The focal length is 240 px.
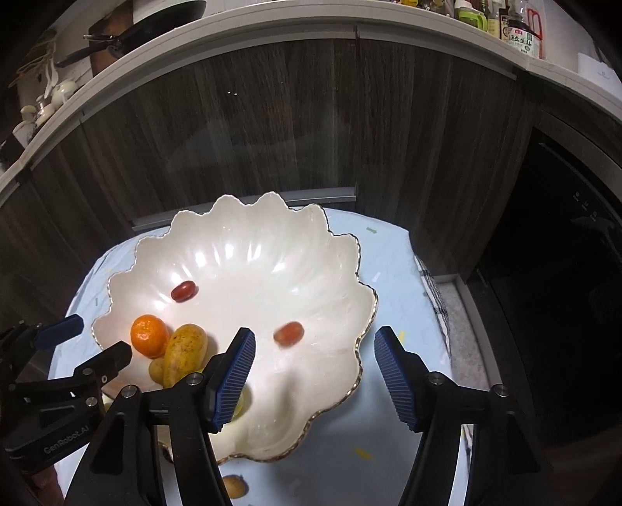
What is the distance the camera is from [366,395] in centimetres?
18.3

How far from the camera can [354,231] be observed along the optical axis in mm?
307

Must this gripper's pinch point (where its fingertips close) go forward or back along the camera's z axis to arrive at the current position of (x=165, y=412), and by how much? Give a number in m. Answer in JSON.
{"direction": "back", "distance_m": 0.070}

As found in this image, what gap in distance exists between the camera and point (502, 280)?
1.655 ft

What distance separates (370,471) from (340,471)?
24 millimetres

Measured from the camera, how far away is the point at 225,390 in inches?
2.90

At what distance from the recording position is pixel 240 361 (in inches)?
3.68

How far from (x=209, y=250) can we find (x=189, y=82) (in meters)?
0.311

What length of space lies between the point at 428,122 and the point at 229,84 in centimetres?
36.9

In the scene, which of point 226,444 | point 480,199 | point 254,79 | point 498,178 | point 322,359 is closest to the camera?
point 226,444

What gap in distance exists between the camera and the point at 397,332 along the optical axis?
21.6 centimetres

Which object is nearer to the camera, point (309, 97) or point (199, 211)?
point (309, 97)

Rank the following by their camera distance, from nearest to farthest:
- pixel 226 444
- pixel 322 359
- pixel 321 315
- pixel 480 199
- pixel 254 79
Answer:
1. pixel 226 444
2. pixel 322 359
3. pixel 321 315
4. pixel 254 79
5. pixel 480 199

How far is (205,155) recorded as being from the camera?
0.400 meters

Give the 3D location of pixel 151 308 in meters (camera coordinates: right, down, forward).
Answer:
(-0.195, 0.049, 0.237)

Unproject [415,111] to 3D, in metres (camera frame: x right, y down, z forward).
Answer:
(0.186, -0.288, 0.347)

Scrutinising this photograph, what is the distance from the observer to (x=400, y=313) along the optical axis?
0.227 m

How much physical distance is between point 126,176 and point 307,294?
19.95 inches

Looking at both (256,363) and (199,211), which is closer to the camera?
(256,363)

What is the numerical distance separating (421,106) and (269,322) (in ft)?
1.446

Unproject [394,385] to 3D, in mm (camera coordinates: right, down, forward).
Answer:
(32, 47, 85)

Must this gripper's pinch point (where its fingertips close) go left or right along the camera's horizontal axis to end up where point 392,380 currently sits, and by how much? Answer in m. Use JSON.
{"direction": "right", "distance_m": 0.031}

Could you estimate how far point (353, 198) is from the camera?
49.9 cm

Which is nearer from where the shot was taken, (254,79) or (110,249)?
(254,79)

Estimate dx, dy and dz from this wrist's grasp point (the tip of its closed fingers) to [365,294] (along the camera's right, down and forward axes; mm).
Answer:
(38, -16, 51)

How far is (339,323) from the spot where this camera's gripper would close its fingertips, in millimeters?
74

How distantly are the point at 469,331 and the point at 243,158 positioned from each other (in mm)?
848
